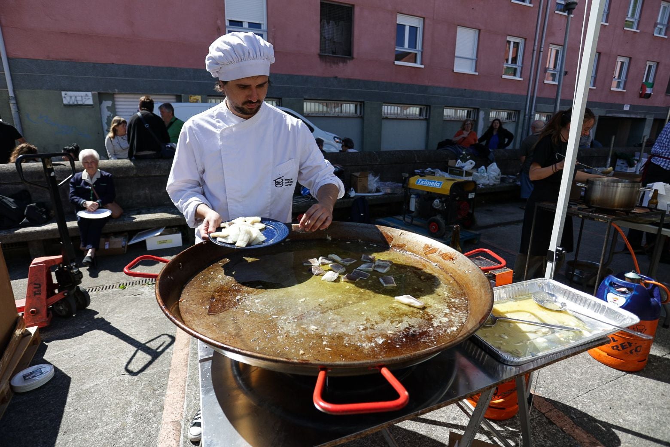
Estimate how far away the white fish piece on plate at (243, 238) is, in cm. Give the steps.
Edges: (244, 226), (244, 247)
Real span ≈ 9.6 cm
Span in pixels = 247 - 226 = 21 px
Focal length ≈ 360 px
Distance = focal length × real span / span in pixels = 360 × 9.6 / 21 = 164.6 cm
